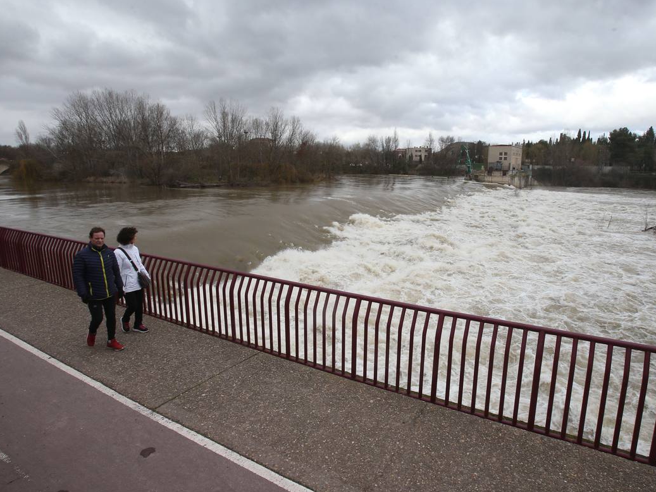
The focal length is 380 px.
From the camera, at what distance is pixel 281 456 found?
340cm

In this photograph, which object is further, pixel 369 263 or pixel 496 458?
pixel 369 263

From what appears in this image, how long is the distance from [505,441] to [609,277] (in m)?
11.8

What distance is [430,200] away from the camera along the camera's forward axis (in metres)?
34.9

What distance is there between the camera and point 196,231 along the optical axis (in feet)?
57.2

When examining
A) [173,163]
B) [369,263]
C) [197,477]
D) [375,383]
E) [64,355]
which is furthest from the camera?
[173,163]

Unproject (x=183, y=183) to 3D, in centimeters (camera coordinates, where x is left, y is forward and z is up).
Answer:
(1653, 4550, 724)

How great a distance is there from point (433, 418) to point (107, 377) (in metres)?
3.81

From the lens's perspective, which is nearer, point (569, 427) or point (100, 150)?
point (569, 427)

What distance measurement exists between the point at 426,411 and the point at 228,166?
49.1m

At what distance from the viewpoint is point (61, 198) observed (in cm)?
3366

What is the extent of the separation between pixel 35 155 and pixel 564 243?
7062cm

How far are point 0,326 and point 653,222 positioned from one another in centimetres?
3363

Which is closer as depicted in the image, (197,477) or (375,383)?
(197,477)

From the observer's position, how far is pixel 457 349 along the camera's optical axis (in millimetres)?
7498

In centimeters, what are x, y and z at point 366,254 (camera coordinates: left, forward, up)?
(-160, 1543, -34)

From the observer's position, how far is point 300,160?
5659 cm

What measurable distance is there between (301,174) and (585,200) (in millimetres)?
36055

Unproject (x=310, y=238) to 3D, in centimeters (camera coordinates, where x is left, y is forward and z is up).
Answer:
(75, 1758, 37)

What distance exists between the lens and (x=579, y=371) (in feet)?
21.1

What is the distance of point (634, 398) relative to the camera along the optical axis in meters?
5.83

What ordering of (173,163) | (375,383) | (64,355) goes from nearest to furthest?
(375,383), (64,355), (173,163)

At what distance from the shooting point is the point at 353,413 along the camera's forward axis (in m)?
4.00
